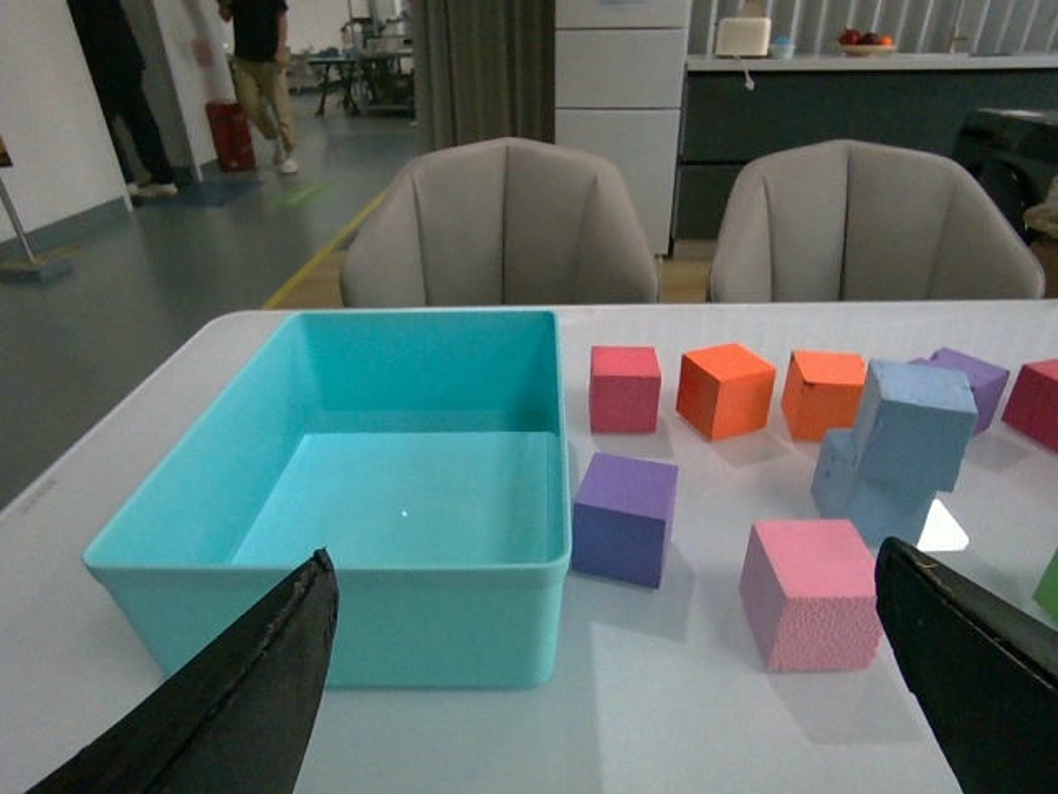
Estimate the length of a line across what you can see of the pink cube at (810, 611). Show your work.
Actual size: about 8.4 cm
Edge pixels: (807, 520), (812, 670)
Apparent size = sqrt((812 - 807)^2 + (670 - 520)^2) = 150 px
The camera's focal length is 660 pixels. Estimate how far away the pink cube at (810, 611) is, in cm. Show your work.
Depth = focal length * actual size / apparent size = 660 * 8.4 / 150 = 37.0 cm
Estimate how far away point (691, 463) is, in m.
0.56
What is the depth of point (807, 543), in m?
0.38
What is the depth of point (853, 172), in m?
1.03
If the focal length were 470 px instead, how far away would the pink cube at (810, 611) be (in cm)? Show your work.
Depth = focal length * actual size / apparent size = 470 * 8.4 / 150 = 26.3 cm
